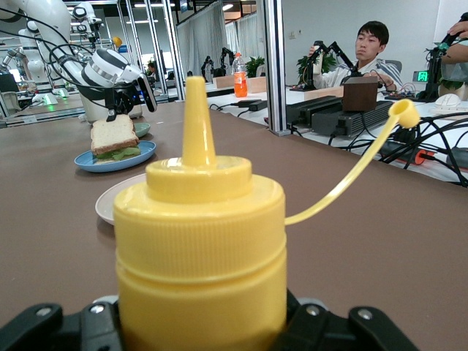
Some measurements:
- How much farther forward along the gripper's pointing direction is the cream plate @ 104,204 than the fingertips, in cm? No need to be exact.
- Something like 29 cm.
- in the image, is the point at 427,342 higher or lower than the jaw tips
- In the image, the point at 427,342 appears lower than the jaw tips.
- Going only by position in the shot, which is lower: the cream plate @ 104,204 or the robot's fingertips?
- The robot's fingertips are lower in the shot.
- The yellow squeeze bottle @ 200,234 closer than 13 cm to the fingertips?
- Yep
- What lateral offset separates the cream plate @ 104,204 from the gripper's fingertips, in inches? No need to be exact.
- Estimate: 8 in left.
